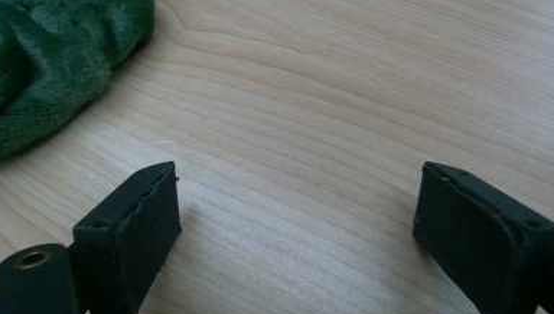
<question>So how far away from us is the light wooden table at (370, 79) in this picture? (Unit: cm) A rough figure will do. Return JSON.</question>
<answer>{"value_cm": 13}</answer>
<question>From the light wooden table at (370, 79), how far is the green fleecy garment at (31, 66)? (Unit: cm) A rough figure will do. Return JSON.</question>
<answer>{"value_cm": 13}</answer>
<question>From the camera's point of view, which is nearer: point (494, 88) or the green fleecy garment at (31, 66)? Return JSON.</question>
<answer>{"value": "green fleecy garment at (31, 66)"}</answer>
